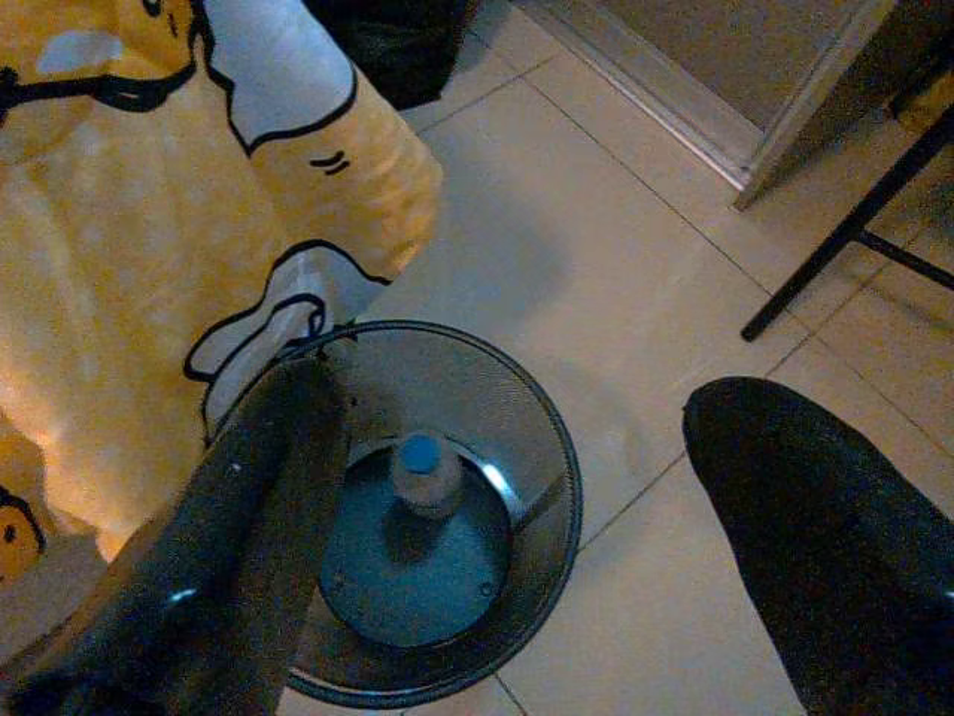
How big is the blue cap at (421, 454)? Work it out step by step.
Physical size: about 3.2 cm
Edges: (400, 454), (438, 454)
Apparent size = 438 - 400 = 38 px
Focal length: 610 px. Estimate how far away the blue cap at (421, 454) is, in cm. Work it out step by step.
Distance = focal length * physical size / apparent size = 610 * 3.2 / 38 = 51.4 cm
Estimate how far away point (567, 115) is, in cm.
89.8
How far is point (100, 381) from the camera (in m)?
0.263
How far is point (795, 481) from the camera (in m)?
0.073
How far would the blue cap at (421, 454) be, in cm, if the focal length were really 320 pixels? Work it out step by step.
Distance = focal length * physical size / apparent size = 320 * 3.2 / 38 = 26.9 cm
